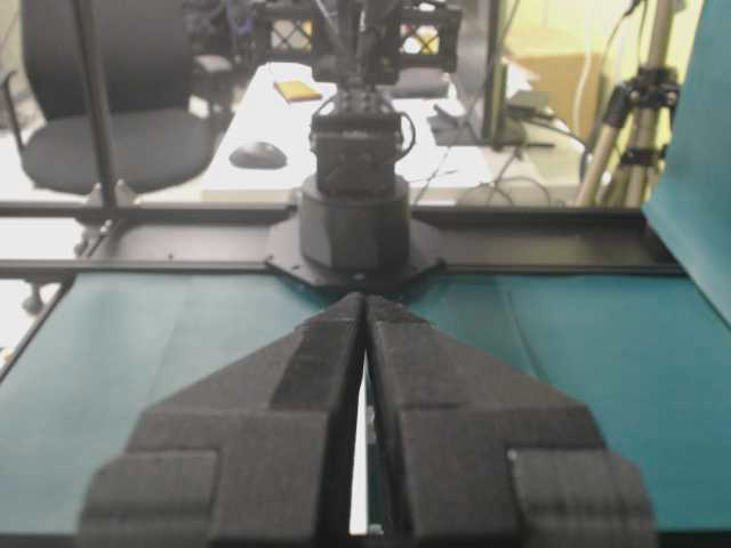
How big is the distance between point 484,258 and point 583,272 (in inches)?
4.22

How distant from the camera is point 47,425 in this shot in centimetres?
57.0

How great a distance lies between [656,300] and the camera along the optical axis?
75.6 centimetres

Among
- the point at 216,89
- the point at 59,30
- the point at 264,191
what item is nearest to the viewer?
the point at 264,191

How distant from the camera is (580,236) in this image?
0.893m

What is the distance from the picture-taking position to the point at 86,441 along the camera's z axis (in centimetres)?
55.6

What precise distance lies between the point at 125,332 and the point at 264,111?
3.612 feet

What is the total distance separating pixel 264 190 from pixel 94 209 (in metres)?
0.403

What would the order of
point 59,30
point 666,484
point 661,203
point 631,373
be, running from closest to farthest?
point 666,484
point 631,373
point 661,203
point 59,30

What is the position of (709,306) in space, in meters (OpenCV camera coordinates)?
(0.352, 0.022, 0.749)

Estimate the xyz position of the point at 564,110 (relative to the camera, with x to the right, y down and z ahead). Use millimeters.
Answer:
(726, -623, 2645)

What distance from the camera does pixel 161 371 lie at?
634 mm

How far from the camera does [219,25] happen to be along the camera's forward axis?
3.030m

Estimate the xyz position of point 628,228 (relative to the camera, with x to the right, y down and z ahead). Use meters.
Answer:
(0.330, -0.069, 0.914)

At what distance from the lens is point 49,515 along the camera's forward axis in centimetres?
49.2

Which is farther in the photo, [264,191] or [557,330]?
[264,191]

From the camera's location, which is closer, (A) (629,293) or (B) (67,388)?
(B) (67,388)

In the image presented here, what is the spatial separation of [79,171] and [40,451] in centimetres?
121.0

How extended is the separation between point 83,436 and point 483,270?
439 millimetres

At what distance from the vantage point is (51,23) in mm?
1821

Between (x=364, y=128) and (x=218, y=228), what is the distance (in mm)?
303

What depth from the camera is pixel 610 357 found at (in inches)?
26.12

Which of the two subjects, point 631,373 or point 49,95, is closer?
point 631,373
